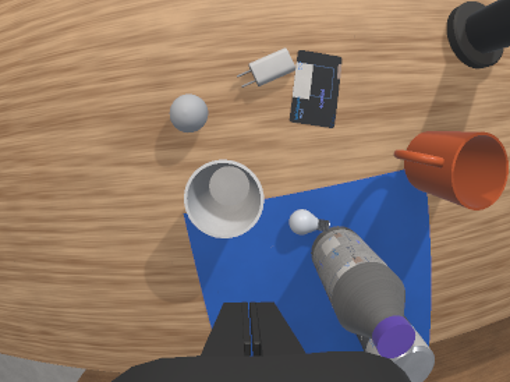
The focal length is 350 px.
(1) Please report the distance between the lens and pixel (x=80, y=193). Report lengths in mm. Just the number.
Solution: 417
(2) Please report the distance between the lens and the bottle. Report lengths in mm. Just the number.
Solution: 246
(3) Please report the distance between the lens and the cup at pixel (x=223, y=198). Report lengths in mm. Just the number.
Solution: 399
(4) Please report the distance between the lens and the bulb. Report lengths in mm. Just the number.
Solution: 370
(5) Please report the distance between the lens and the card. Report lengths in mm. Just the number.
Solution: 389
(6) Please report the distance between the lens and the ball. Report lengths in mm. Just the number.
Solution: 358
